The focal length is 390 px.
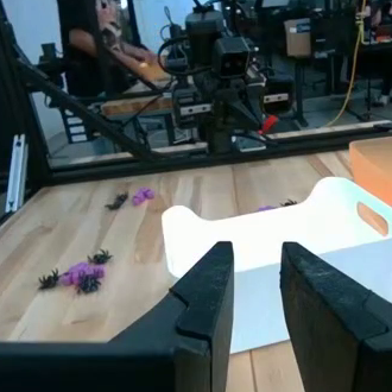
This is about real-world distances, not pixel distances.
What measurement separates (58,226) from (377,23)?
345.3cm

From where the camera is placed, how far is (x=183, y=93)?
53.7 cm

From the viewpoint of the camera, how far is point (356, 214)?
37.3 cm

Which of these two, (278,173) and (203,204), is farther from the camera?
(278,173)

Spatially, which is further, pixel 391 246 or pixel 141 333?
pixel 391 246

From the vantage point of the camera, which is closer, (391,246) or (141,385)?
(141,385)

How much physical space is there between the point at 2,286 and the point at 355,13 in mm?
3320

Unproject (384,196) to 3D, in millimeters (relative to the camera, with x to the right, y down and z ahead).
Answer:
(232, 1, 459)

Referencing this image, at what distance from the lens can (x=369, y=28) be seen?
124.18 inches

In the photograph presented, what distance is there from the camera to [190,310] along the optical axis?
0.067 metres

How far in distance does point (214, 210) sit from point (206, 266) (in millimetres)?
477

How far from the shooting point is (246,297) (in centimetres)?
27.8

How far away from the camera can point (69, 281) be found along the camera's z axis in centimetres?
43.6

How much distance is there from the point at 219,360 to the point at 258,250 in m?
0.354

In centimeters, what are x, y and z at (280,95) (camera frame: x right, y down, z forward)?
(12.9, -15.3, 58.5)

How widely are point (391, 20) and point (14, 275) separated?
3682mm

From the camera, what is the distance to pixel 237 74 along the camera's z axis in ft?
1.839

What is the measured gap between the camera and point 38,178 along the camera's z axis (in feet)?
2.548

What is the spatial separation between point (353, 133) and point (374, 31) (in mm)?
2976

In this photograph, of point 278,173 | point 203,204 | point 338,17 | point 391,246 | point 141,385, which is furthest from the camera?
point 338,17

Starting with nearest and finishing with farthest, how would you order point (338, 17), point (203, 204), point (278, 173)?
point (203, 204) → point (278, 173) → point (338, 17)

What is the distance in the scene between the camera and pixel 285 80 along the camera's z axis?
1.892 ft

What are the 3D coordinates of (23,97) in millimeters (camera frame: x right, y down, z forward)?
(-312, -180, 729)
